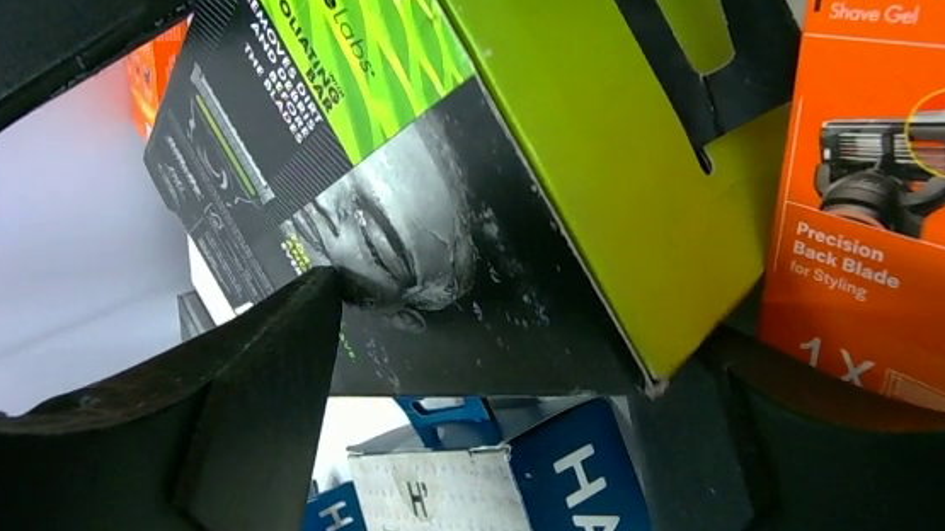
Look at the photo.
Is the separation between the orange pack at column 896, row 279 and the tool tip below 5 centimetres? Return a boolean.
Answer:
false
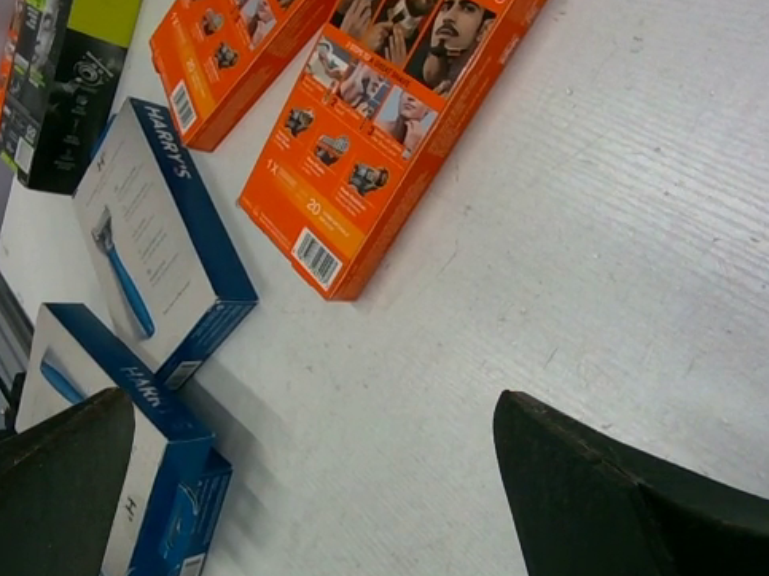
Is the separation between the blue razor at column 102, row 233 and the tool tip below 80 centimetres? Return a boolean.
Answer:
true
